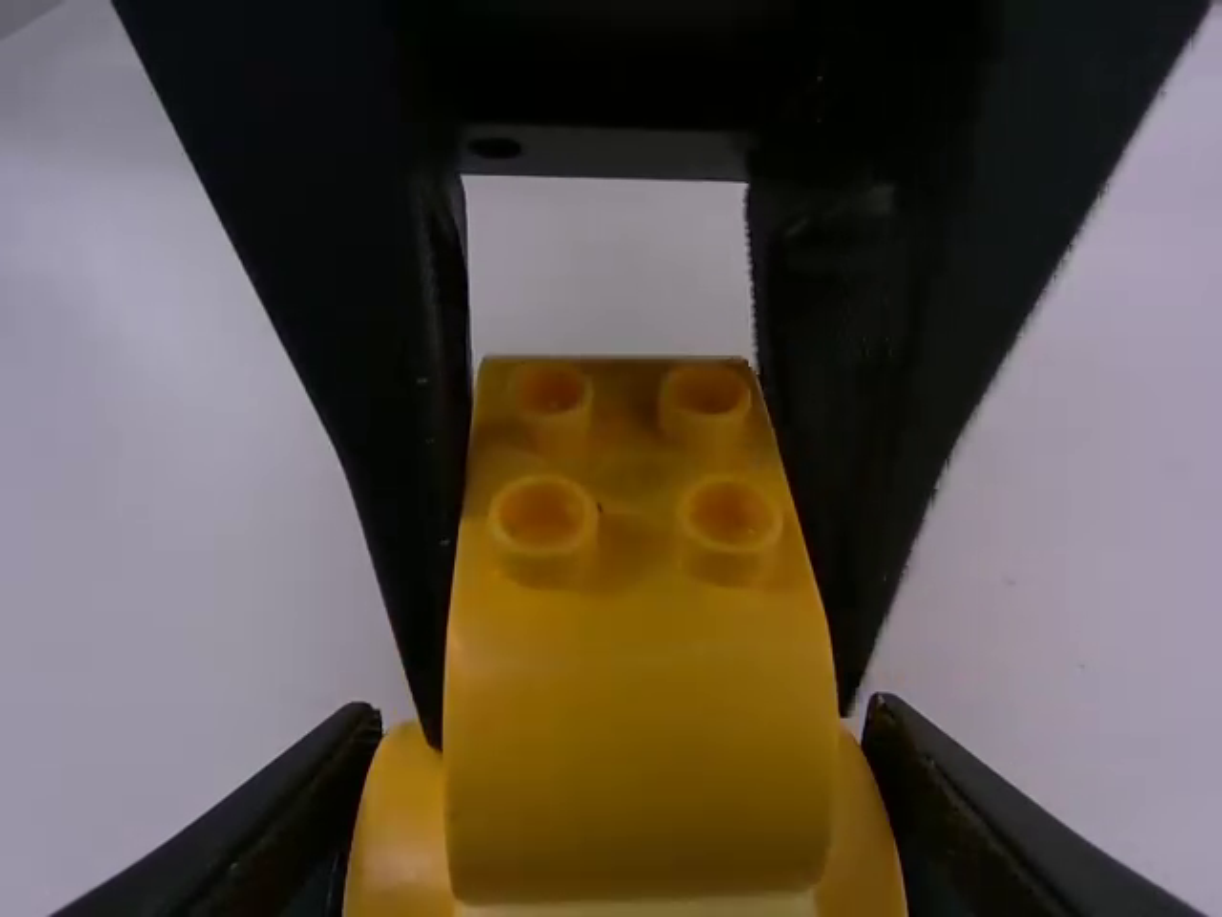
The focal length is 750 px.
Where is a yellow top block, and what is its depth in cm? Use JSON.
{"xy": [642, 726], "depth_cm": 6.0}
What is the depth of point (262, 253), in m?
0.06
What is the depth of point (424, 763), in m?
0.08
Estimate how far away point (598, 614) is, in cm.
6.4
